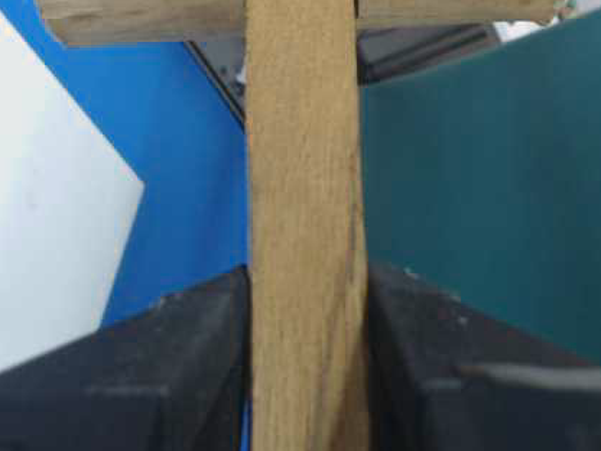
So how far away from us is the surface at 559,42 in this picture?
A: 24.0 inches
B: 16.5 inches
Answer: A
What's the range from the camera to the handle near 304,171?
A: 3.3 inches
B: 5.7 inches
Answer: B
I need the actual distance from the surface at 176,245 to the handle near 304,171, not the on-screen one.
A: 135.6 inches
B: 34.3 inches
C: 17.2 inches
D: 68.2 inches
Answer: C
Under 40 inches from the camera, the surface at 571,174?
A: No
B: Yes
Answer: B
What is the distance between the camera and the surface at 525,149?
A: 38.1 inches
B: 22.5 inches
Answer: B
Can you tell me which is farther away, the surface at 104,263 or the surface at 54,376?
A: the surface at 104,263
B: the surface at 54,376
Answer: A
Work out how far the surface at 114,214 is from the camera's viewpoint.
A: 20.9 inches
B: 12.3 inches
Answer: A
